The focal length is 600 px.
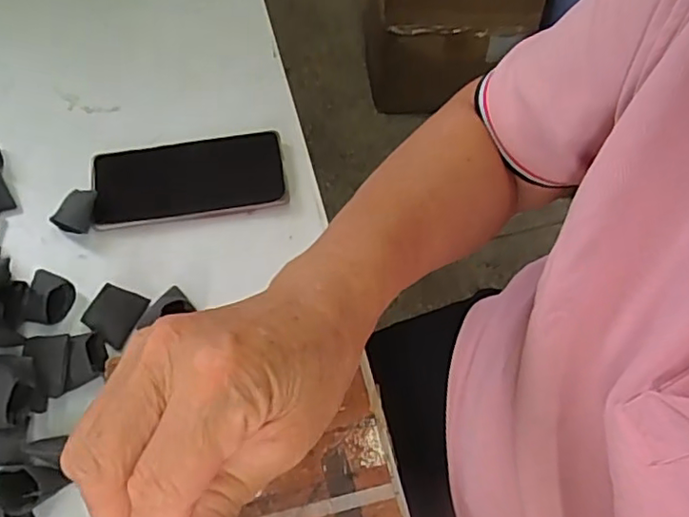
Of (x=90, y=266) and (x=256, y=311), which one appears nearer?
(x=256, y=311)

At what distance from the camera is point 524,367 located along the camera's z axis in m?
0.326

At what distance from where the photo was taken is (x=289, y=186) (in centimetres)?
53.2

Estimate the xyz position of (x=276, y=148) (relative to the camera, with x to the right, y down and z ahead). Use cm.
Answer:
(-6.0, -9.7, 53.1)

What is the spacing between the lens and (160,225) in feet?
1.644

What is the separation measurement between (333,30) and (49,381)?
58.84 inches

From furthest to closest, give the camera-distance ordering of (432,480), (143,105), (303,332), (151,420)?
(432,480)
(143,105)
(303,332)
(151,420)

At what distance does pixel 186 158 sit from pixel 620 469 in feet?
1.346

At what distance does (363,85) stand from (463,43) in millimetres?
385

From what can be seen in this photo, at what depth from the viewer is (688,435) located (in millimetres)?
245

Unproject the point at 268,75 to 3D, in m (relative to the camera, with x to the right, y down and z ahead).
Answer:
(-0.072, -0.175, 0.577)

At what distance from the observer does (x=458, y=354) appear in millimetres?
490

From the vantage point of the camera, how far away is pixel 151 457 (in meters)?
0.170

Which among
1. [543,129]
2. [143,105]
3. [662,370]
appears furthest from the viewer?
[143,105]

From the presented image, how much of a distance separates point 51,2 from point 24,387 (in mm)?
444

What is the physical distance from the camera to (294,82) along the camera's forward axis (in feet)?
5.167

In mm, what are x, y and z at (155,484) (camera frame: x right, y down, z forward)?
(-52, 62, 166)

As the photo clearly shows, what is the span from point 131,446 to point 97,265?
347mm

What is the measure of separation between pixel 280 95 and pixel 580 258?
36.4 centimetres

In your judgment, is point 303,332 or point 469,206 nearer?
point 303,332

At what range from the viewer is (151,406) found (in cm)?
17.7

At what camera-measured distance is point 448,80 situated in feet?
4.537

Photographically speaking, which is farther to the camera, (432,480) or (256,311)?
(432,480)
